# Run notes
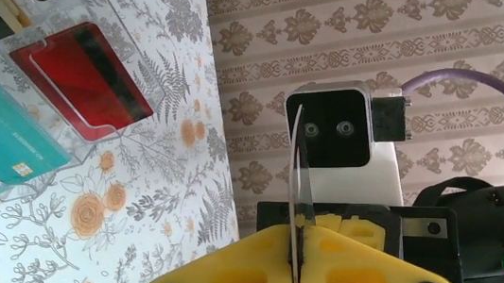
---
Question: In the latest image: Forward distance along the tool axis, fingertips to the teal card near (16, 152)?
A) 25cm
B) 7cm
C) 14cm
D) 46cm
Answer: C

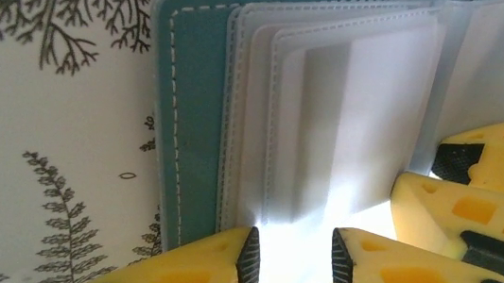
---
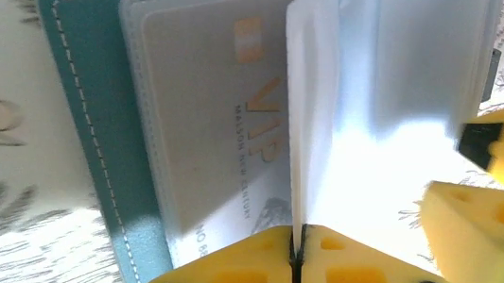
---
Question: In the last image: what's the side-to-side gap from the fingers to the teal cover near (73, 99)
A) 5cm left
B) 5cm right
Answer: A

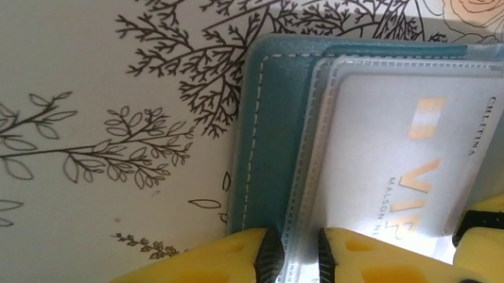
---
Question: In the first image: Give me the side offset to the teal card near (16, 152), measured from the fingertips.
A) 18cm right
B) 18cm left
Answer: B

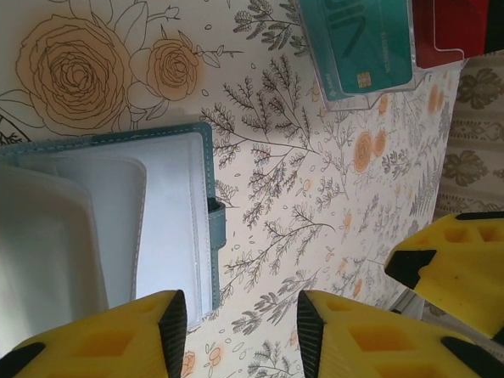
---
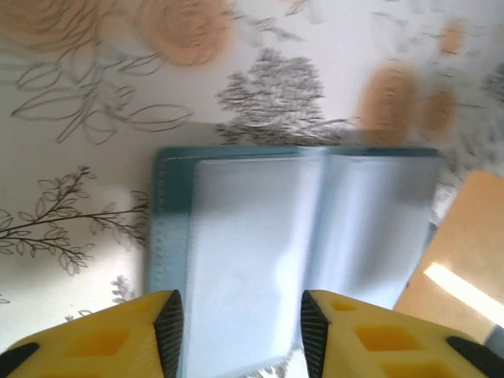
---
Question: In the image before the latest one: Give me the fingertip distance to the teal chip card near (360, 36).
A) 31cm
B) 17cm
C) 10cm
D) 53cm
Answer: B

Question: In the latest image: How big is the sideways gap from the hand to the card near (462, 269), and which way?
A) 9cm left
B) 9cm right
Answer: B

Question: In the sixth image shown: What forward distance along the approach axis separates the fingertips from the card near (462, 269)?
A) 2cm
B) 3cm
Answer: B

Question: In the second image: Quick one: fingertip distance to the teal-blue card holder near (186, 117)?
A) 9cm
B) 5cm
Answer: B

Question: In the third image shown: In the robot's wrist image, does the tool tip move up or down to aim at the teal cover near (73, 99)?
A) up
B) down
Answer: A

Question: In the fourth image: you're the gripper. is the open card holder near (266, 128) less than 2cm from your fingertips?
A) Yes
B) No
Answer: B

